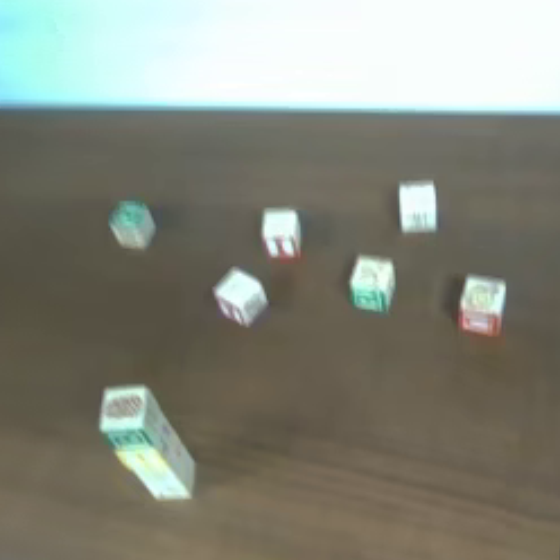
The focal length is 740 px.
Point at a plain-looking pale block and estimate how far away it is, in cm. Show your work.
Pixel: (143, 439)
Edge pixels: (121, 460), (169, 429)
Span in pixels = √((169 − 121)² + (460 − 429)²) = 57 px
Physical span ≈ 3.8 cm
Depth = focal length × physical span ÷ span in pixels = 740 × 3.8 ÷ 57 = 49.3 cm
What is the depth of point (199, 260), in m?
0.707
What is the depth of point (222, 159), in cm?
79.2
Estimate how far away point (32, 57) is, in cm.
87.9
